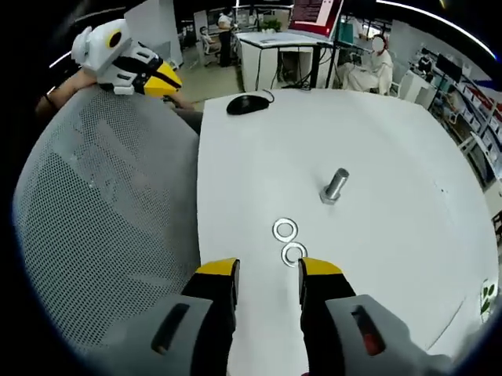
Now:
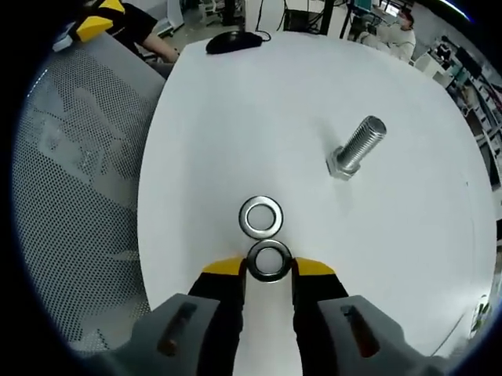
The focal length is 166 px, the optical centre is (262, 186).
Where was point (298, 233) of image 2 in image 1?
[307, 237]
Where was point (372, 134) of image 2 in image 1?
[341, 178]
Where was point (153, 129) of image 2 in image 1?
[200, 176]
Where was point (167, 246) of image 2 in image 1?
[225, 253]
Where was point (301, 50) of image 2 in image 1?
[298, 108]
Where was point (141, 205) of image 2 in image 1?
[201, 229]
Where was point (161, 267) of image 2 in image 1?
hidden
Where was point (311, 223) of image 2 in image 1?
[313, 231]
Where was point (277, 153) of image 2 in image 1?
[290, 192]
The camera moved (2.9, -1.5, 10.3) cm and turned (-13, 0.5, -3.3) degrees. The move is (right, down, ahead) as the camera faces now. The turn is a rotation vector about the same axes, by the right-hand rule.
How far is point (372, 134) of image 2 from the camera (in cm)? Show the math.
Match in image 1: (341, 178)
Lens distortion: too large to triangulate
Depth by eye ≈ 9.0 cm
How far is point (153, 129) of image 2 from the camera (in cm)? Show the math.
Match in image 1: (200, 176)
Lens distortion: too large to triangulate
Depth by eye ≈ 17.4 cm
